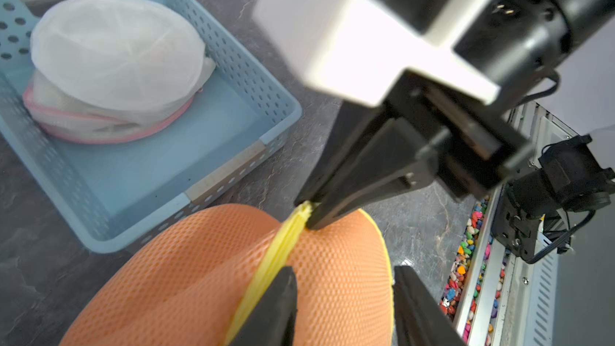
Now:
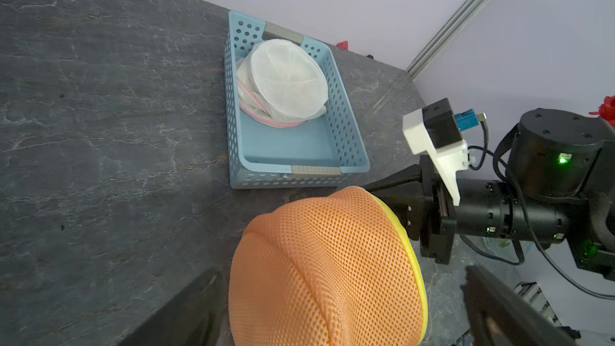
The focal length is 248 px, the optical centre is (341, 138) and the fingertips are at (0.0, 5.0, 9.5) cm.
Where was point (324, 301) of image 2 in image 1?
out of view
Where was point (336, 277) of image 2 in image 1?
out of view
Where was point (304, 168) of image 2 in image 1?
[207, 179]
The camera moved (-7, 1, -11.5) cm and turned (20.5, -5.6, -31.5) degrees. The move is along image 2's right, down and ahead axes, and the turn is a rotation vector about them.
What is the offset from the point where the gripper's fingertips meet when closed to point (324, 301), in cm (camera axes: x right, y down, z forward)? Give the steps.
Match in image 1: out of view, so can't triangulate
Estimated depth: about 16.1 cm
Right of the camera: about -1.1 cm
Down from the camera: about 9.9 cm
From the fingertips = (right, down, depth) - fingertips = (-1.1, 9.9, 16.1) - (0.0, 5.0, 9.5) = (-1.1, 4.9, 6.6) cm
Between the fingers? no
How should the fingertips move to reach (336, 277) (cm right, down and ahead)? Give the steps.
Match in image 1: out of view, so can't triangulate
Estimated depth: about 17.5 cm
Right of the camera: about -0.4 cm
Down from the camera: about 9.2 cm
From the fingertips = (right, down, depth) - fingertips = (-0.4, 9.2, 17.5) - (0.0, 5.0, 9.5) = (-0.4, 4.2, 8.0) cm
Between the fingers? no
